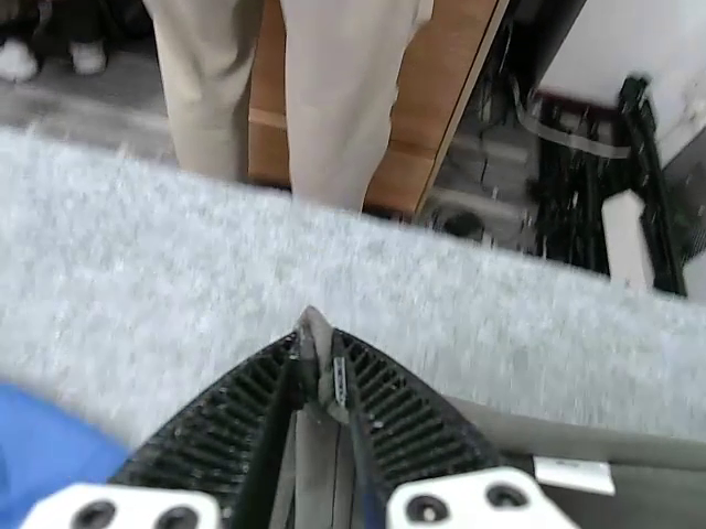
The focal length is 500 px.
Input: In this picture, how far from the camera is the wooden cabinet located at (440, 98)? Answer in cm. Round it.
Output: The wooden cabinet located at (440, 98) sits about 84 cm away.
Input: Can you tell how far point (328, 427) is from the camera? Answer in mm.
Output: 123 mm or so.
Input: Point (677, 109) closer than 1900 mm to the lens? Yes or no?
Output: Yes
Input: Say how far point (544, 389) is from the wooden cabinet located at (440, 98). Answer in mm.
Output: They're about 682 mm apart.
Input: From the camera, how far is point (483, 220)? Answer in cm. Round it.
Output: 110 cm or so.
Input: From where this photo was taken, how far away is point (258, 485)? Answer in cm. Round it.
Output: Depth: 9 cm.
